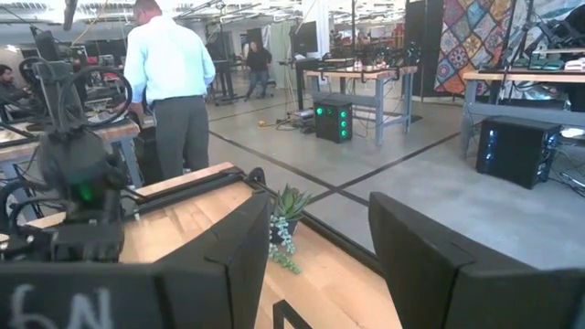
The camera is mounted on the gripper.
Operator: Could you estimate how far pixel (453, 26) is from the camera, in m? No need to be exact.
Robot: 4.9
Operator: Is pixel (263, 17) nearer the camera than pixel (357, 137) is?
Robot: No
Operator: How much distance separates the camera from pixel (465, 59), in m? No need to be exact.
Robot: 4.9
Operator: Taking depth into account, what's the distance between pixel (357, 137) and pixel (430, 200), in m? No need to be exact.
Robot: 1.7
Operator: Find the depth of pixel (150, 211). [m] No need to be exact.
Robot: 0.8
Operator: How far does the camera sit from pixel (430, 200), in m? No need to be exact.
Robot: 2.3
Operator: Work out how far pixel (154, 222) is from the camera's viewpoint. [m] No need to be exact.
Robot: 0.7
